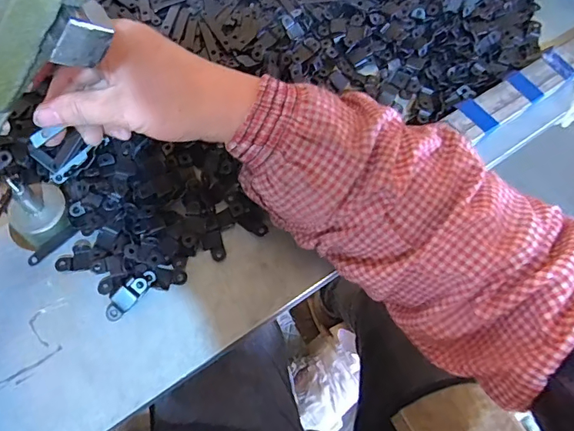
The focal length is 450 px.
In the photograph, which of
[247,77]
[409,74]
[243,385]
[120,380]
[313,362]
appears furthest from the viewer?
[313,362]

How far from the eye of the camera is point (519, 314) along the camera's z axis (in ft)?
0.936

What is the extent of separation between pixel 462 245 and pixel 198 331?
17.6 cm

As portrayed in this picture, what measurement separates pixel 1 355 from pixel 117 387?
0.263 feet

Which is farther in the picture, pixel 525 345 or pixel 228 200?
pixel 228 200

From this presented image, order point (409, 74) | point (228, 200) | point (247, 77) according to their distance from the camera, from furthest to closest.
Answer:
point (409, 74) → point (228, 200) → point (247, 77)

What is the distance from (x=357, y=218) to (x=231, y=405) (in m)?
0.285

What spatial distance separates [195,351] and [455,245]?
17.7 cm

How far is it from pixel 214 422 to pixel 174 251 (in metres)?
0.218

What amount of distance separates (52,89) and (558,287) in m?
0.315

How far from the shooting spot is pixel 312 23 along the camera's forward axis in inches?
15.68

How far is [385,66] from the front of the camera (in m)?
0.401

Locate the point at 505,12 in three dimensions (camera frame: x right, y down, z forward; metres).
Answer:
(0.210, -0.197, 0.439)

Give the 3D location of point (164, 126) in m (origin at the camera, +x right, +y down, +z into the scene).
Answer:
(-0.071, -0.052, 0.252)

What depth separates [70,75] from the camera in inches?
10.33

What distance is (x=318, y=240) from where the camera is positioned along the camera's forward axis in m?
0.291

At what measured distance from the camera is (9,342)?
29.4 cm

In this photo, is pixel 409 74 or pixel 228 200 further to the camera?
pixel 409 74

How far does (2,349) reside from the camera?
293mm

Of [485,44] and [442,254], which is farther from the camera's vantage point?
[485,44]

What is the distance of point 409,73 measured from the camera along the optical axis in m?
0.398

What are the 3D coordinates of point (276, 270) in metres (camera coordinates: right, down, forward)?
(-0.009, 0.038, 0.333)

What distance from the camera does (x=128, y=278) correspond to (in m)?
0.310
